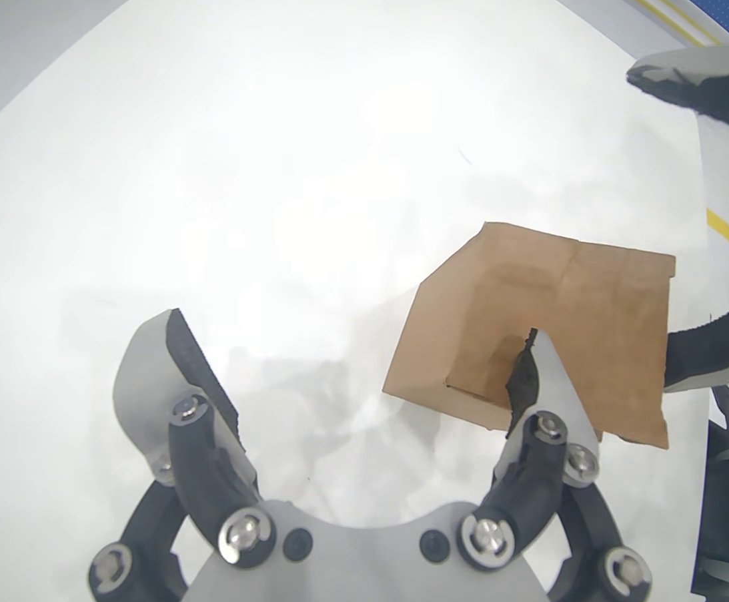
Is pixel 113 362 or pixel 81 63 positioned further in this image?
pixel 81 63

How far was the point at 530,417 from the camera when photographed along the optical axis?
80 millimetres

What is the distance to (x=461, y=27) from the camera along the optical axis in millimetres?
329

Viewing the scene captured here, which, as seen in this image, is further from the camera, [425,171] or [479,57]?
[479,57]

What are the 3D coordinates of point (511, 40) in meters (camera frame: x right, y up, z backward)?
(0.161, 0.286, -0.346)

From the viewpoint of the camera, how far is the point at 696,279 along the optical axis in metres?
0.308

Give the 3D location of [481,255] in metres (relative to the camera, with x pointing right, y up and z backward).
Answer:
(0.052, 0.020, -0.140)

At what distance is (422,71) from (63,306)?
326mm

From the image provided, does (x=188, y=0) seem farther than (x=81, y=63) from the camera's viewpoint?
Yes

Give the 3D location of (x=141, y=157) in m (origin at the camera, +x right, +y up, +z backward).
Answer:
(-0.140, 0.091, -0.201)

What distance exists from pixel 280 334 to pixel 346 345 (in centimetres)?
4.0

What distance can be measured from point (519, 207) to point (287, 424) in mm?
251

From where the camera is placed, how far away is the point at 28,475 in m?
0.139

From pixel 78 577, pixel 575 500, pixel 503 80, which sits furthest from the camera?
pixel 503 80

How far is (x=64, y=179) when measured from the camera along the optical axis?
0.606 ft

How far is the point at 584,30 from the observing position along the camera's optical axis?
40.0cm

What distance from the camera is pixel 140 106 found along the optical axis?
0.692 feet

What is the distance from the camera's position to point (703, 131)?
1541 millimetres

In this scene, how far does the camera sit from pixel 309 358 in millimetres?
191

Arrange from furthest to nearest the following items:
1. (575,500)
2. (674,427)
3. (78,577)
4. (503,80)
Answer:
1. (503,80)
2. (674,427)
3. (78,577)
4. (575,500)

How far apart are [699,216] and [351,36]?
425 mm

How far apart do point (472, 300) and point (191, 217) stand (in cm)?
17.2

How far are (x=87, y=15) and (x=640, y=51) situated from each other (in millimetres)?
2541
